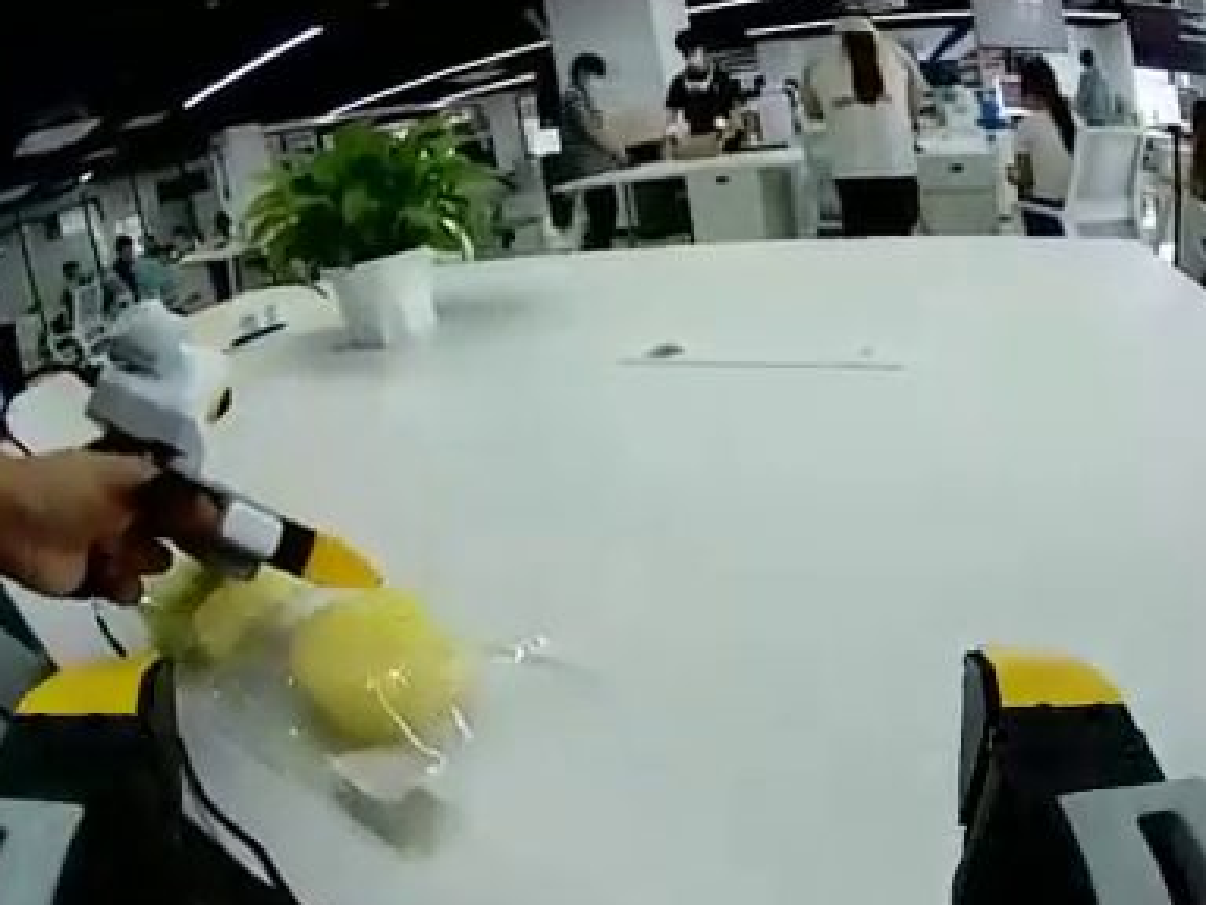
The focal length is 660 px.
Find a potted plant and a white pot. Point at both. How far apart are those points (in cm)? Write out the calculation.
Potted plant: at (359, 215), depth ~ 83.1 cm
White pot: at (387, 293), depth ~ 90.9 cm
Gap across the image ~ 9.9 cm
Depth gap = 90.9 - 83.1 = 7.8 cm
Straight-line distance = sqrt(gap across the image**2 + depth gap**2) = sqrt(9.9**2 + 7.8**2) = 12.6 cm
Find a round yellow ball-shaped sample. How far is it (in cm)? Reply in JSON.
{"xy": [381, 670], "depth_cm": 26.0}
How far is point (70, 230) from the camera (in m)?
5.03
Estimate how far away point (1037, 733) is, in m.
0.07
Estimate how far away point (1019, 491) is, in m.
0.34
